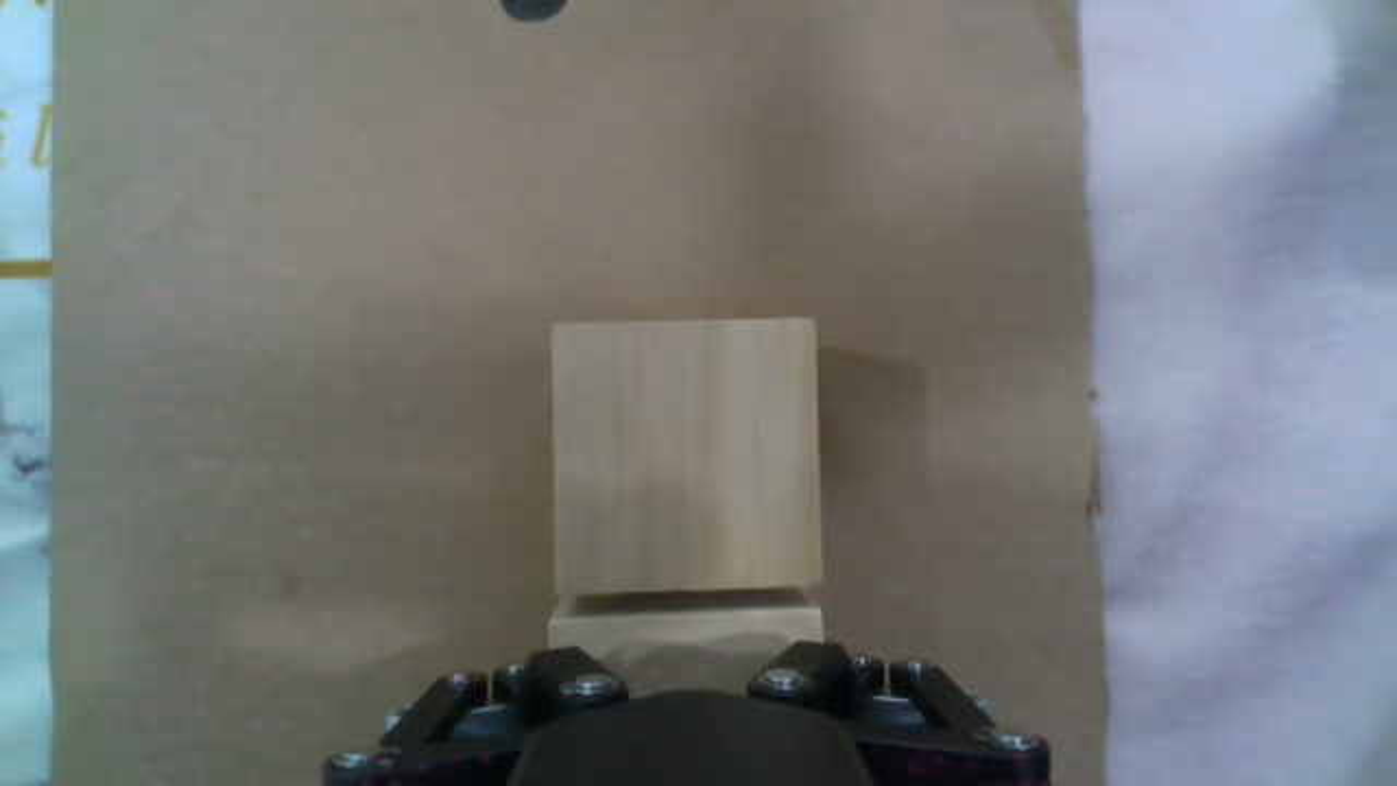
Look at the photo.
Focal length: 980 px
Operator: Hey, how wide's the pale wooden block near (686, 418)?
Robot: About 0.058 metres
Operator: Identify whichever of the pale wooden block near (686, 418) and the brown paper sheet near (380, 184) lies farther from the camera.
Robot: The brown paper sheet
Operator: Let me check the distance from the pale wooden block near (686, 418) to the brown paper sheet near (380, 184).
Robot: About 0.120 metres
